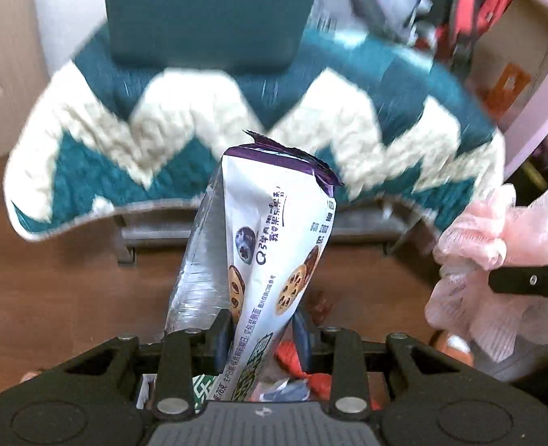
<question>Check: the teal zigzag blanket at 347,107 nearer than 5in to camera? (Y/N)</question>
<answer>N</answer>
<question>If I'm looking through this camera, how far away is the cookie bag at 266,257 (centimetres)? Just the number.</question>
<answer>9.6</answer>
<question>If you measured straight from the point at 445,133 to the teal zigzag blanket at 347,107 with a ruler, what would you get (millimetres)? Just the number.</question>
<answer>148</answer>
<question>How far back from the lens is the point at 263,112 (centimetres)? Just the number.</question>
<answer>28.0</answer>
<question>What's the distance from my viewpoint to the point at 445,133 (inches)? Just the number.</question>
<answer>13.0</answer>
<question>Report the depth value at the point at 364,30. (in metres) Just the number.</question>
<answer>0.437</answer>
